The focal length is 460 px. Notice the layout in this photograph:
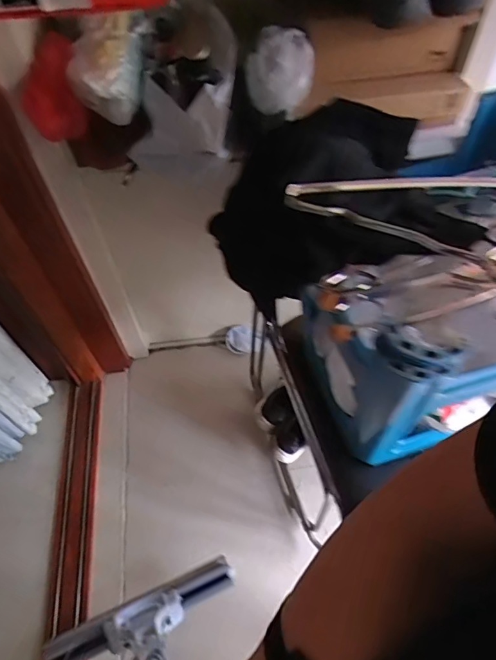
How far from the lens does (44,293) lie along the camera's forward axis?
1096 millimetres

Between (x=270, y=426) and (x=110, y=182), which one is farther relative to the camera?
(x=270, y=426)

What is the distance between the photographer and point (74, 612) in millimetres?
1131

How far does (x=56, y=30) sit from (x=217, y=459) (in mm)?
1067

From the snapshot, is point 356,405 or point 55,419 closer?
point 356,405

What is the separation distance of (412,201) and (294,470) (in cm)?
89.1

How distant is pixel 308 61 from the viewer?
74.2cm

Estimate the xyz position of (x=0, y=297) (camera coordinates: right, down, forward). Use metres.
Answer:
(-0.574, -0.075, 1.067)

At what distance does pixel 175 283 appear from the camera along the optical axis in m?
1.358

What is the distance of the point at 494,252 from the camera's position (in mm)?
521

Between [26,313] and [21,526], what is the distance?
0.650m

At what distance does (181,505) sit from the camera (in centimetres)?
126.5

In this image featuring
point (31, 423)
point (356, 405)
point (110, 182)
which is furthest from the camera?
point (31, 423)

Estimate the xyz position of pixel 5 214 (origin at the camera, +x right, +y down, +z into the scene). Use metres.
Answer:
(-0.472, -0.224, 0.894)

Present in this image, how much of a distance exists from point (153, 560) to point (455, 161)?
3.747 feet

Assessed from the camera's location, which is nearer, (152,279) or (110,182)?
(110,182)

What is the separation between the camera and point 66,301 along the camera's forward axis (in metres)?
1.156

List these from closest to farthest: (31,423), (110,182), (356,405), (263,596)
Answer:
(356,405)
(110,182)
(263,596)
(31,423)

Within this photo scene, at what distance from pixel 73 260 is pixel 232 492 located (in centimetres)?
73.8

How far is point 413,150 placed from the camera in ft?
2.249

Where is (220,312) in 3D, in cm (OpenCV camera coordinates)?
(-8.6, -5.6, 146.5)

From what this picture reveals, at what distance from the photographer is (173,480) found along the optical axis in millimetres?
1280

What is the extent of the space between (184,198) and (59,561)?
3.182 ft
